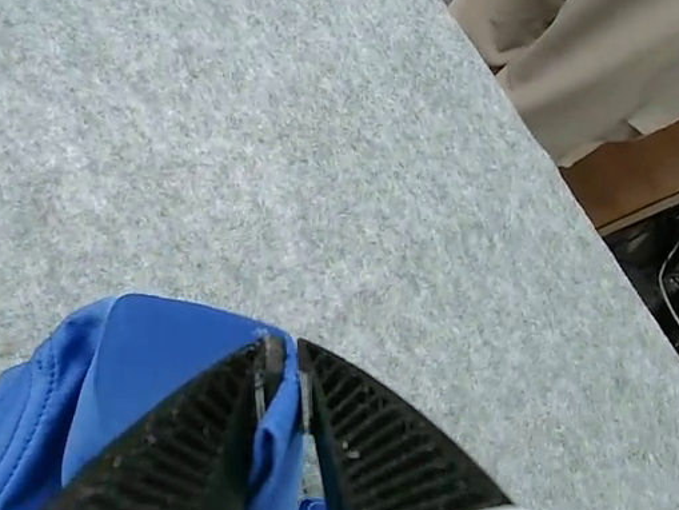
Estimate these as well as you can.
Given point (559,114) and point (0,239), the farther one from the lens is point (559,114).
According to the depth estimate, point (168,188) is 32.7 centimeters from the camera.
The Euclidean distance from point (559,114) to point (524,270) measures 46.1 centimeters.
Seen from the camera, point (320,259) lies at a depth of 34.8 centimeters.
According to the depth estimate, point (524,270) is 40.6 centimeters from the camera.
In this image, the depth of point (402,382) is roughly 33.9 centimeters.
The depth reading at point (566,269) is 42.1 centimeters.
